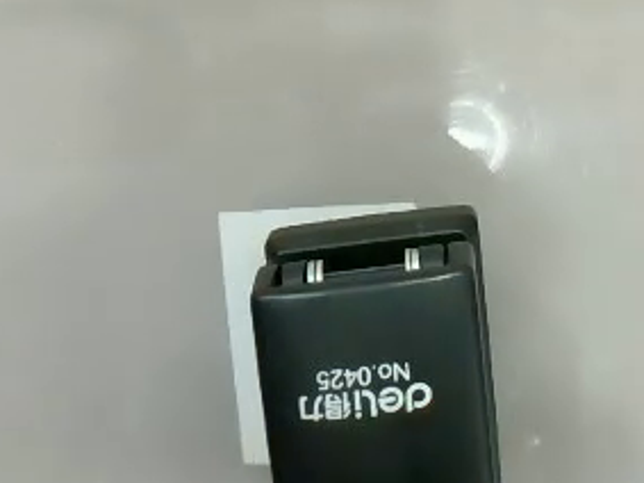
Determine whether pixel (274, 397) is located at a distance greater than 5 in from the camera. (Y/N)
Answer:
N
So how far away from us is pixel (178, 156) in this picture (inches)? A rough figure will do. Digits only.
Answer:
6
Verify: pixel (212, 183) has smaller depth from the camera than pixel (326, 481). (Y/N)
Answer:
N
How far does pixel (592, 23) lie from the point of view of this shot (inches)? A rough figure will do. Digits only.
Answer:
5
